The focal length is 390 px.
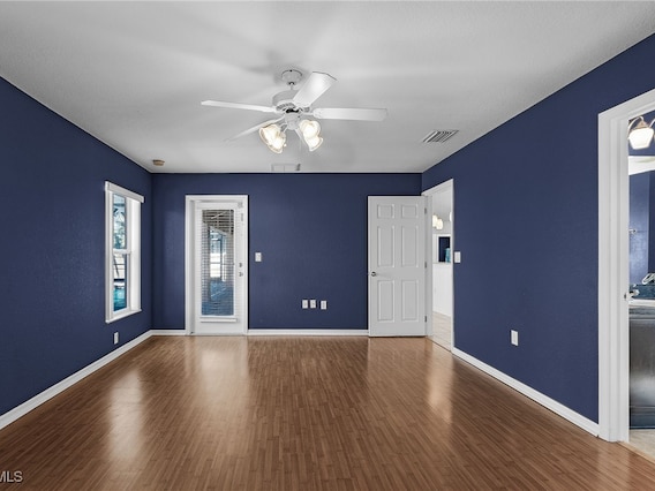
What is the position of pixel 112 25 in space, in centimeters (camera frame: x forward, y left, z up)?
(214, 119, 122)

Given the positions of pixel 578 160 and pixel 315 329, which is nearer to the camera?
pixel 578 160

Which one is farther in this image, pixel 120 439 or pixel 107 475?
pixel 120 439

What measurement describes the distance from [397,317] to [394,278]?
60cm

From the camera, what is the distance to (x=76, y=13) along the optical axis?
2030 mm

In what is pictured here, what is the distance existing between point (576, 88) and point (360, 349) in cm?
365

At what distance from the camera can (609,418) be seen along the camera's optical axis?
2672mm

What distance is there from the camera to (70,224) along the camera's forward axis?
12.1ft

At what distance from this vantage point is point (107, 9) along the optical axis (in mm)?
2004

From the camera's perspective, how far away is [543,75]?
2868 mm

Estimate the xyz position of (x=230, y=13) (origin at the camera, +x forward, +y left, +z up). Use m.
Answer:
(2.04, 0.51, 1.21)

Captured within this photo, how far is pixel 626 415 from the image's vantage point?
8.81 feet

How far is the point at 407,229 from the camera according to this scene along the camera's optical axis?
612 cm

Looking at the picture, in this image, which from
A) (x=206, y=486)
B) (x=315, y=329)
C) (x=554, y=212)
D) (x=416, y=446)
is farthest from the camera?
(x=315, y=329)

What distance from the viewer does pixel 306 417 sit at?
2.96 m

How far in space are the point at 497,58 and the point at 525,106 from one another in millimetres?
1086

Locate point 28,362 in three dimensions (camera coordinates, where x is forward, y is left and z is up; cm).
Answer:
(301, 235, -92)

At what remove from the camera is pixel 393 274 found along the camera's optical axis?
6.07m

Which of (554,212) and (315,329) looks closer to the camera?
(554,212)

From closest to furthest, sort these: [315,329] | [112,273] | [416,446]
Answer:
1. [416,446]
2. [112,273]
3. [315,329]

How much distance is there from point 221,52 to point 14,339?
2567 millimetres

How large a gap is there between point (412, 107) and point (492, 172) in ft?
4.20

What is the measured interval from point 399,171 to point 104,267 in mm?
4282
